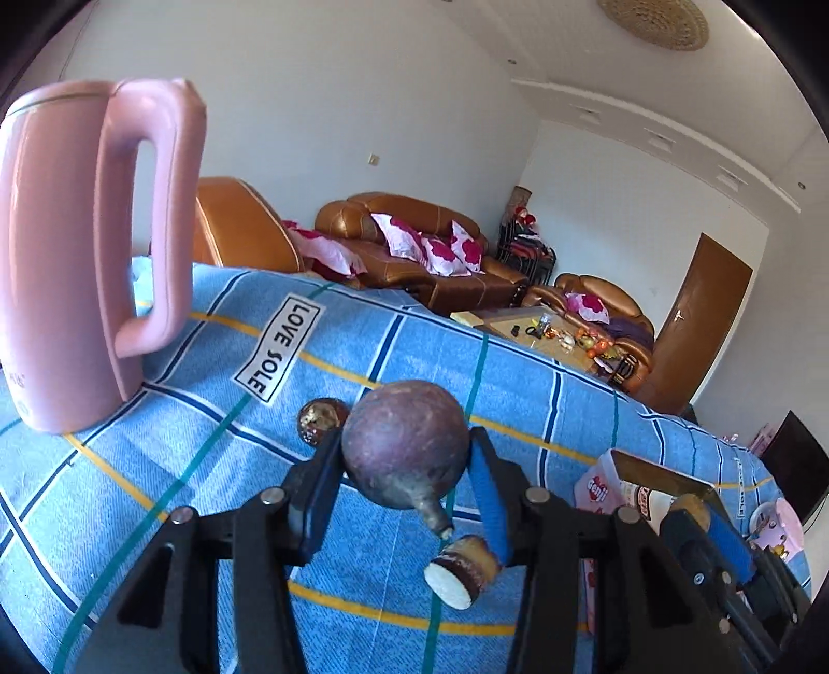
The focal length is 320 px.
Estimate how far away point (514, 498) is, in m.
0.076
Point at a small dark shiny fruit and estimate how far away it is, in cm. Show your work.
Position in the image: (322, 420)
Opposite edges: (298, 434), (342, 401)
Apparent size = √((342 − 298)² + (434 − 401)²) = 55 px
Physical size ≈ 3.6 cm
Depth = focal length × physical size / apparent size = 320 × 3.6 / 55 = 20.9 cm
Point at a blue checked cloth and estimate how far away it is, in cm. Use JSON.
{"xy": [363, 332], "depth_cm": 25.5}
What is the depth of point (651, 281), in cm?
304.3
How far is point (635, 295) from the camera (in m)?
3.206
